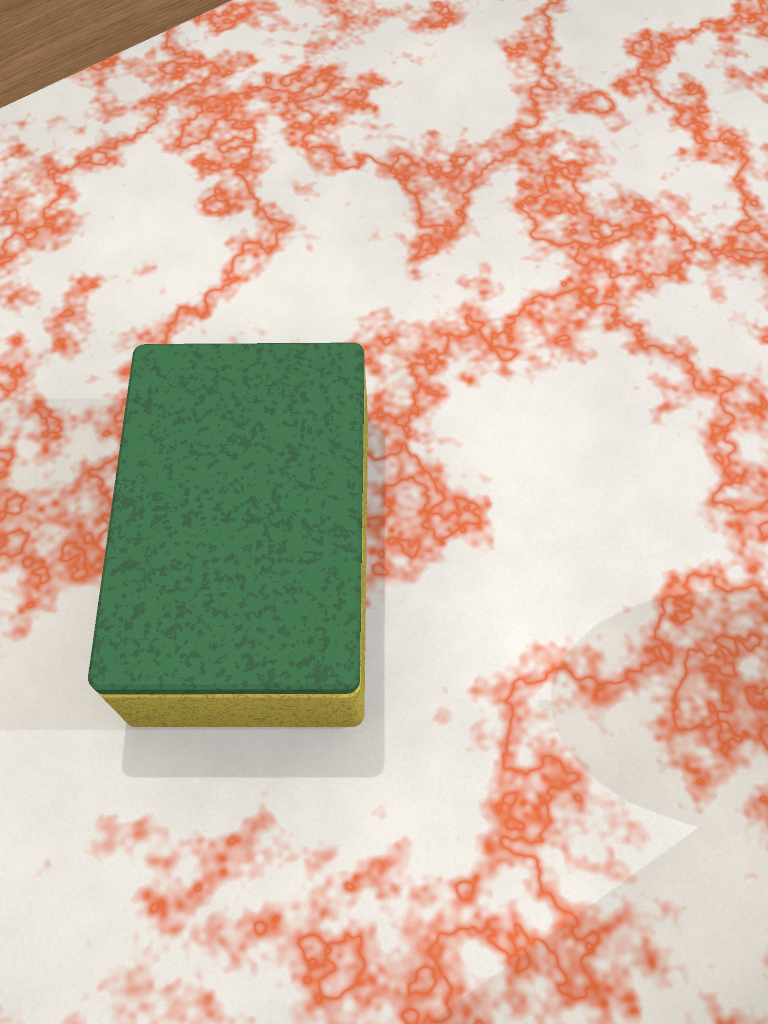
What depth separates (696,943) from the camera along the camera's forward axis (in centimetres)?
25.0

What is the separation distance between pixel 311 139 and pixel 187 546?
0.624 ft

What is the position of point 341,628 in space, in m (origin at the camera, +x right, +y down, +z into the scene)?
(-0.010, 0.029, 0.247)

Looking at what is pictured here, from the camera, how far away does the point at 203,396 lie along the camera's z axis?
0.911 feet

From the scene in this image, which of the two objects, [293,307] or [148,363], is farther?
[293,307]

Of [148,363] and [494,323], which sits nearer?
[148,363]

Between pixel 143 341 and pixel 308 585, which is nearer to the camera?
pixel 308 585

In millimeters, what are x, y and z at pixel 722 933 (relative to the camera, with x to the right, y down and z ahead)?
(85, 106, 251)

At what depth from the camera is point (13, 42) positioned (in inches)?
50.84

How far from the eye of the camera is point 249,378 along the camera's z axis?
11.02 inches

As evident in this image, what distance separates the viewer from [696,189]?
1.182ft

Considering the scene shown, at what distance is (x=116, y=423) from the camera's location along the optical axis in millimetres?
320

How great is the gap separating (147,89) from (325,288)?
0.397 feet

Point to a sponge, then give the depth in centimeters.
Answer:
(238, 539), 25.8 centimeters

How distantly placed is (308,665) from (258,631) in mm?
15

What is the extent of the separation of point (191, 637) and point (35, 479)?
99 millimetres

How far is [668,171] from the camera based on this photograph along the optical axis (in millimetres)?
364

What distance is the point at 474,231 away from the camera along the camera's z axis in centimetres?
35.3
